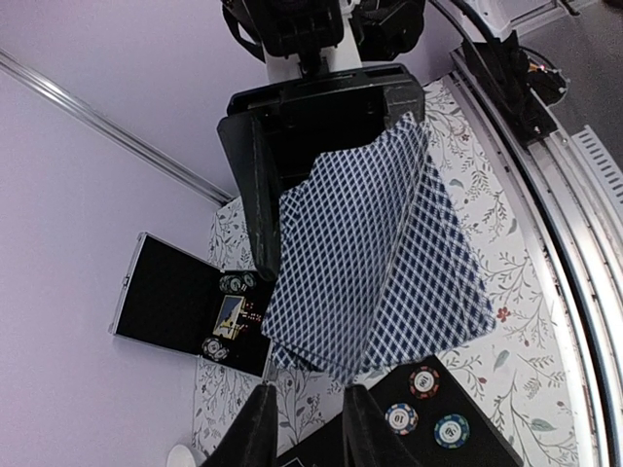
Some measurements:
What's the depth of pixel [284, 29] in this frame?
Pixel [284, 29] sits about 0.118 metres away.
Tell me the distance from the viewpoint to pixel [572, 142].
0.368 metres, roughly.
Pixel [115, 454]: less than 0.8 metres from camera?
yes
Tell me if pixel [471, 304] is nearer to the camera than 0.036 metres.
no
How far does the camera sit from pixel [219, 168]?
0.889 metres or so.
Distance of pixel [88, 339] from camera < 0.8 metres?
yes
